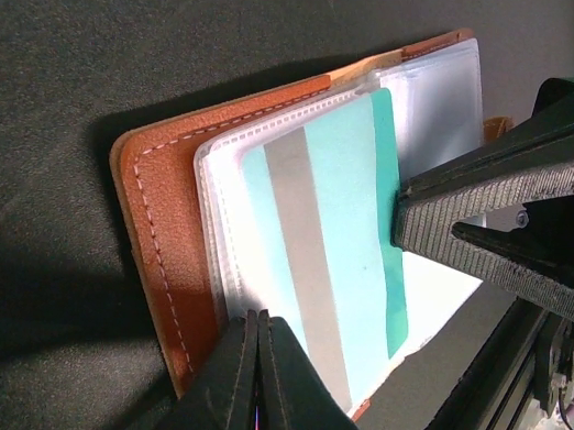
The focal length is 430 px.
Q1. Would turning the camera right swing it away from or toward the leather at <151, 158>?
A1. away from

Q2. If you cropped inward from the left edge of this photo, which would be cut off first, the thin credit card at <322, 183> or the leather?
A2. the leather

